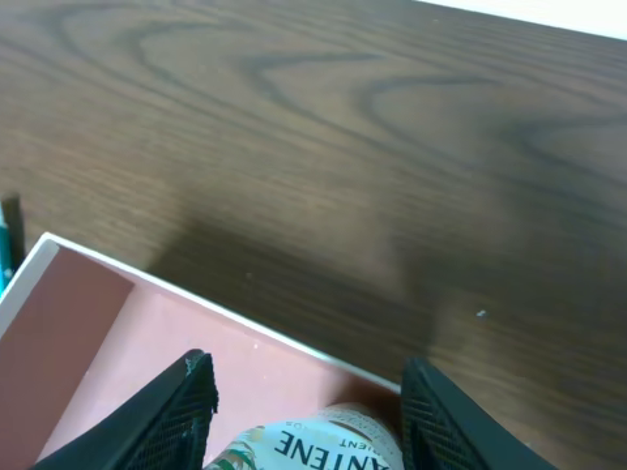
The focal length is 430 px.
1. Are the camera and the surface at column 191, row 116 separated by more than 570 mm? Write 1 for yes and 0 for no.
0
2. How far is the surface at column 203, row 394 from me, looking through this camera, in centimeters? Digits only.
9
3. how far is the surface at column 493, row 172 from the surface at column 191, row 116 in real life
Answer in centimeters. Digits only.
22
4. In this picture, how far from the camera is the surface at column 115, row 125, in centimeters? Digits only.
32
